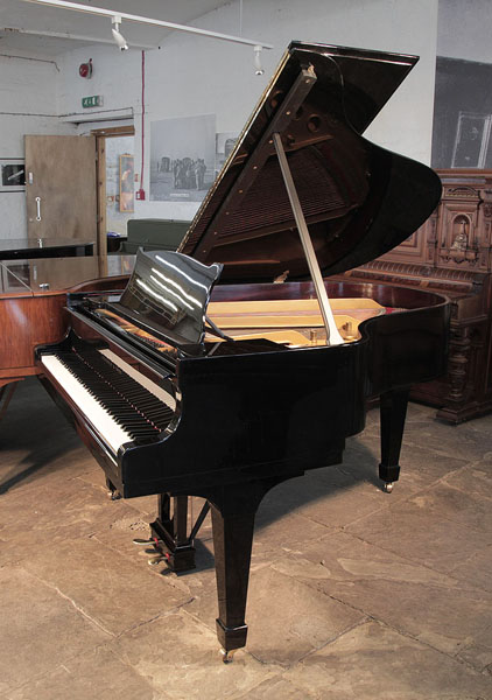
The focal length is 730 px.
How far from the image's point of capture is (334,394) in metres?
2.22

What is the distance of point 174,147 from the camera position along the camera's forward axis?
8.15 meters

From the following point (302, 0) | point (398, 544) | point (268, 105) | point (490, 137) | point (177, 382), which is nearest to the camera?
point (177, 382)

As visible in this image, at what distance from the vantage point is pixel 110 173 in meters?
13.8

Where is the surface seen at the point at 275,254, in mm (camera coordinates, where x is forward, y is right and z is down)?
(3674, 150, -480)

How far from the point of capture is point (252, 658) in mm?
2299

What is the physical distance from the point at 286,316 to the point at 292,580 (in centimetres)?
113

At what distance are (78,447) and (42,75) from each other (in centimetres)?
773

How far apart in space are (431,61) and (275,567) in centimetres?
424

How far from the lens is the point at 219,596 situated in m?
2.23

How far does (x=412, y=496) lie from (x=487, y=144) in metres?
2.87

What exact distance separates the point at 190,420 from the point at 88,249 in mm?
5034

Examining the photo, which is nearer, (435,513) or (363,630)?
(363,630)

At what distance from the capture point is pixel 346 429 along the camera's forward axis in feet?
7.46

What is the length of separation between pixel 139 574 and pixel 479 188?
319cm

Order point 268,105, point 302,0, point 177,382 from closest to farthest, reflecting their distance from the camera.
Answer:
point 177,382 → point 268,105 → point 302,0

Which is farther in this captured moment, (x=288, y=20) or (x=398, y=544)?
(x=288, y=20)

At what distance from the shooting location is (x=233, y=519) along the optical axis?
2117 millimetres

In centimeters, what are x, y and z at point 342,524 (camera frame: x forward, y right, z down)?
(327, 43, 78)

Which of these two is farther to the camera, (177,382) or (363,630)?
(363,630)

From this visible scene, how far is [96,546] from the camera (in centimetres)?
302

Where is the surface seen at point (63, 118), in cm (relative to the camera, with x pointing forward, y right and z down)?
(1027, -258, -327)

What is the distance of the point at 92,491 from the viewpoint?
11.6 feet
